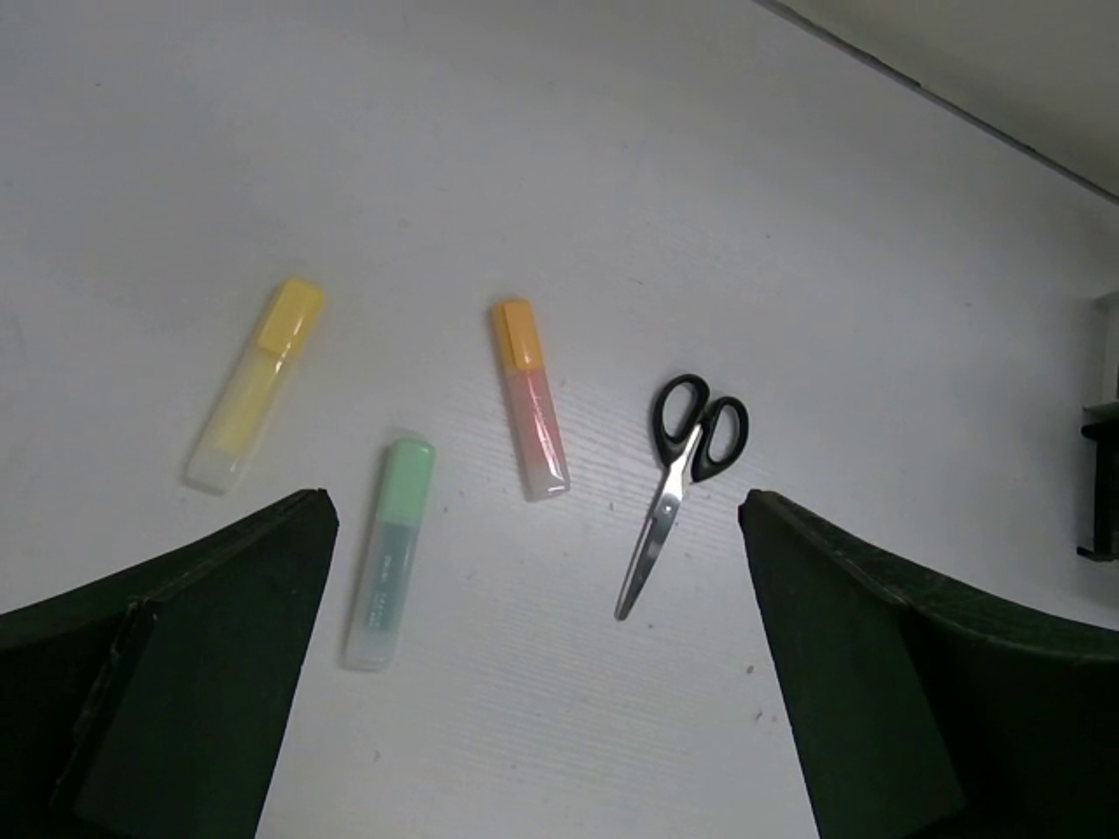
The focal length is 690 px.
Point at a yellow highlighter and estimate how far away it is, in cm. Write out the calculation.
Location: (222, 450)
Edge pixels: (202, 490), (305, 282)
Size in the image = √((305 − 202)² + (490 − 282)²) = 232 px
Actual size ≈ 12.0 cm
Depth = focal length × actual size ÷ size in the image = 690 × 12.0 ÷ 232 = 35.7 cm
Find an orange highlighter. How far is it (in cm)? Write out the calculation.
Location: (514, 324)
Edge pixels: (509, 299), (550, 498)
Size in the image = √((550 − 509)² + (498 − 299)²) = 203 px
Actual size ≈ 11.8 cm
Depth = focal length × actual size ÷ size in the image = 690 × 11.8 ÷ 203 = 40.1 cm
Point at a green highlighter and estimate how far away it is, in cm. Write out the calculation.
Location: (378, 603)
Edge pixels: (365, 669), (414, 439)
Size in the image = √((414 − 365)² + (669 − 439)²) = 235 px
Actual size ≈ 11.9 cm
Depth = focal length × actual size ÷ size in the image = 690 × 11.9 ÷ 235 = 34.9 cm
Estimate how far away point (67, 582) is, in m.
0.312
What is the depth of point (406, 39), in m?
0.427
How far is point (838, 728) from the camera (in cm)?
10.2
